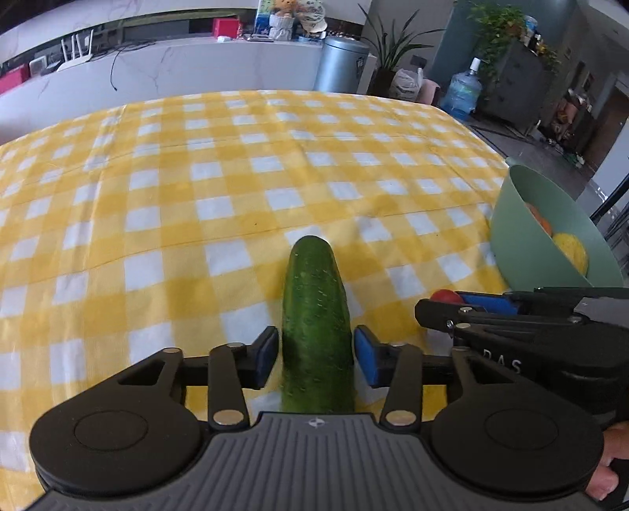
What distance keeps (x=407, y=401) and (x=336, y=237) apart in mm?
179

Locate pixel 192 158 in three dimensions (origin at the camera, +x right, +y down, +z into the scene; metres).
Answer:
(-0.128, -0.108, 0.271)

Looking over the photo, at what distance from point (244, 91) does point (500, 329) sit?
477 mm

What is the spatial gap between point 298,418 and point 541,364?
8.6 cm

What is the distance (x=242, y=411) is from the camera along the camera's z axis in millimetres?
64

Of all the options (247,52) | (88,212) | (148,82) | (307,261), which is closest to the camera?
(307,261)

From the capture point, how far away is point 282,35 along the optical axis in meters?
1.31

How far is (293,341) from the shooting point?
0.435 feet

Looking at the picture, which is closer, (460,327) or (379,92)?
(460,327)

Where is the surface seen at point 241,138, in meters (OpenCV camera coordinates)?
(-0.086, -0.142, 0.310)

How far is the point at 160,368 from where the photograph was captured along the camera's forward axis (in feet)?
0.27

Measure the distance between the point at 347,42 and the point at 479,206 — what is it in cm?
139.6

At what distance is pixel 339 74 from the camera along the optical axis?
133.4cm

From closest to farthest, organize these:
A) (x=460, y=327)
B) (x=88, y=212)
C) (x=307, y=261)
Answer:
(x=460, y=327) → (x=307, y=261) → (x=88, y=212)

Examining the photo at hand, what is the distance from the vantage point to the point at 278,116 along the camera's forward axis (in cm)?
36.7

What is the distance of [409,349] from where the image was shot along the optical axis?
9.7cm

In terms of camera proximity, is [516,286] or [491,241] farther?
[491,241]

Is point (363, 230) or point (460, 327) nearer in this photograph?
point (460, 327)

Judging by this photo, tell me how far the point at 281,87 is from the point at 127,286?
166.1 cm

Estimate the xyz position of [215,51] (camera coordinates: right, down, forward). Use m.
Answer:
(-0.517, -1.080, 1.155)

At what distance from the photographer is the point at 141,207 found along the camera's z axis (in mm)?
216

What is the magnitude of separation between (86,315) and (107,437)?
0.15m

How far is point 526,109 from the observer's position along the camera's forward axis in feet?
7.50
